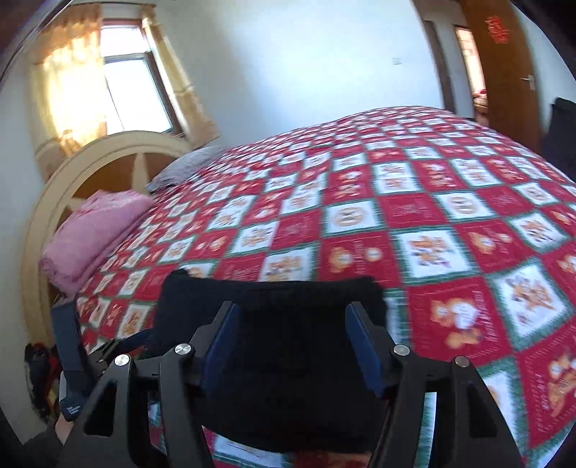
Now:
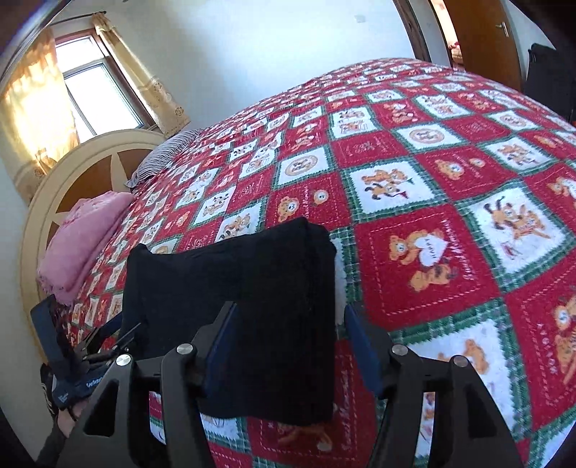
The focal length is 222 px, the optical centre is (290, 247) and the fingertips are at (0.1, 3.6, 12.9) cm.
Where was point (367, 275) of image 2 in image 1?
[414, 333]
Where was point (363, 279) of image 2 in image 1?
[411, 336]
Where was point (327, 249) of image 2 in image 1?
[384, 308]
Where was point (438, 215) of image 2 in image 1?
[473, 286]
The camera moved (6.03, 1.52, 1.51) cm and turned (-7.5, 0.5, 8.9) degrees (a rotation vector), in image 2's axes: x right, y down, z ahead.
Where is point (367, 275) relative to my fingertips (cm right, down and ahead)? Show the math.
Same point in image 1: (414, 333)
Lens distortion: too large to triangulate
Depth by eye ≈ 15.4 cm
Right of the camera ≈ 5.6 cm
Down from the camera ≈ 2.1 cm
From the fingertips = (right, down, depth) − fingertips = (5.6, 2.1, 15.4) − (0.1, 3.6, 12.9) = (5.5, -1.5, 2.5) cm
If I closed now, would that point be between the fingertips? no
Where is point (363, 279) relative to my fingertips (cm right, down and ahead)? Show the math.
Same point in image 1: (411, 336)
Lens distortion: too large to triangulate
Depth by eye ≈ 15.3 cm
Right of the camera ≈ 5.3 cm
Down from the camera ≈ 2.3 cm
From the fingertips = (right, down, depth) − fingertips = (5.3, 2.3, 15.3) − (0.1, 3.6, 12.9) = (5.2, -1.3, 2.4) cm
If I closed now, would that point be between the fingertips? no
